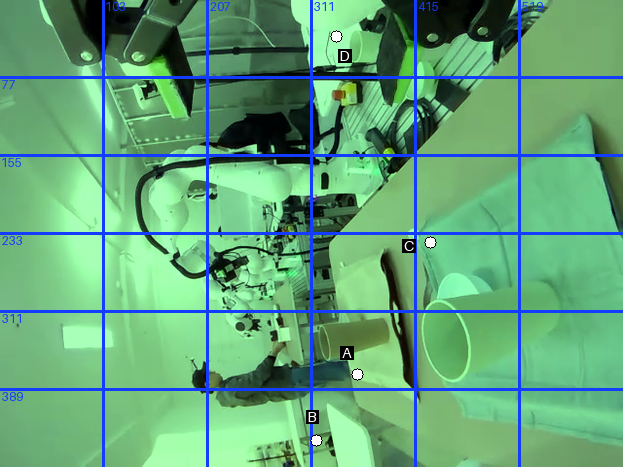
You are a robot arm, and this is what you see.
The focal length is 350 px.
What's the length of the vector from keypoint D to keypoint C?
36.6 inches.
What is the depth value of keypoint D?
45.7 inches.
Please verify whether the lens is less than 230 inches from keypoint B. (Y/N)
Y.
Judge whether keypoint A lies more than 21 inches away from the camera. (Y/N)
Y.
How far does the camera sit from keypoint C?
23.3 inches.
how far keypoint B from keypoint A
119.4 inches.
